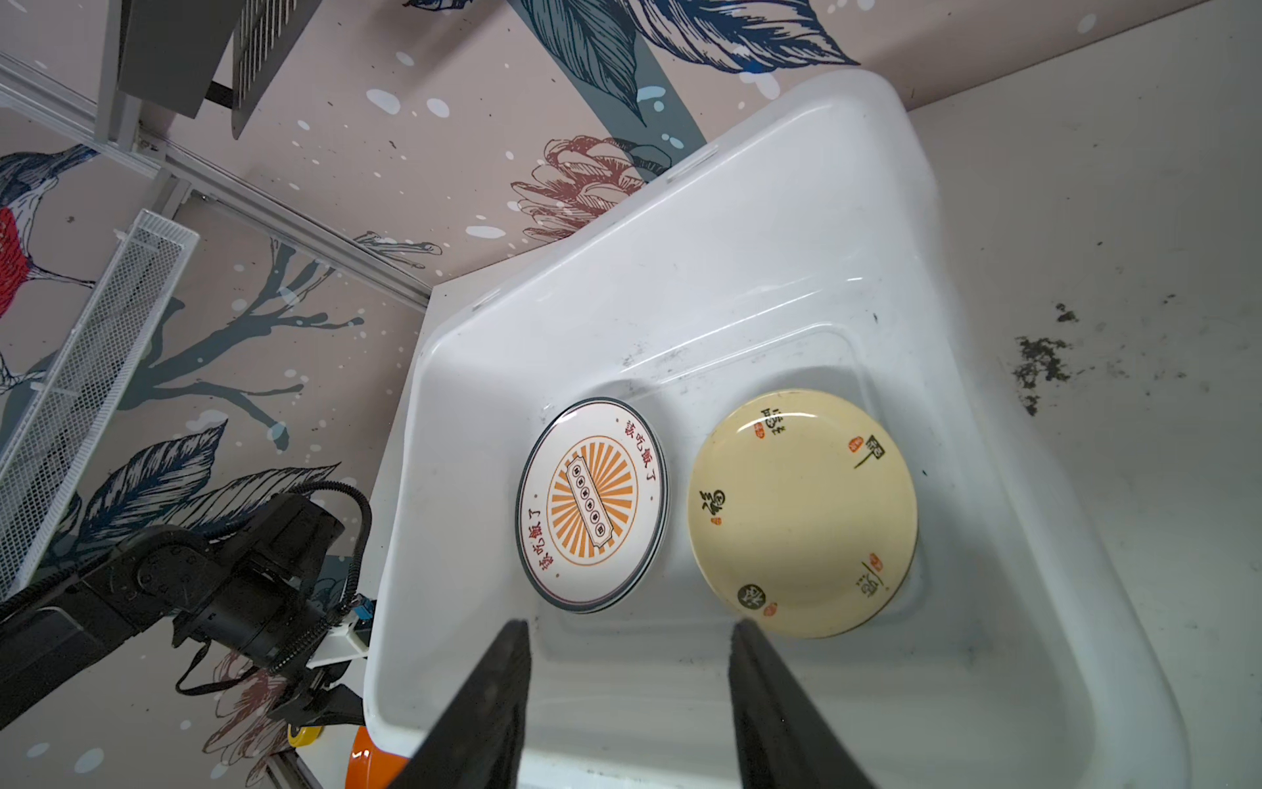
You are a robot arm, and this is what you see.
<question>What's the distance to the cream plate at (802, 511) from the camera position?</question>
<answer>approx. 0.306 m</answer>
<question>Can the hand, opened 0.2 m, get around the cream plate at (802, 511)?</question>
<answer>yes</answer>
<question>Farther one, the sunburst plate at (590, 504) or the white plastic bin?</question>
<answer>the sunburst plate</answer>
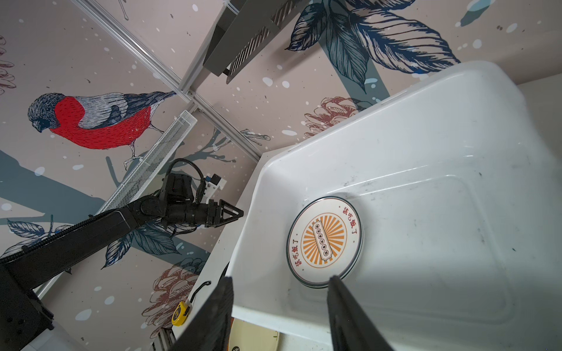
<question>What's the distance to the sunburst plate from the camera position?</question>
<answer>approx. 0.408 m</answer>
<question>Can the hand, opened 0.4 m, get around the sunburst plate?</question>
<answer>yes</answer>
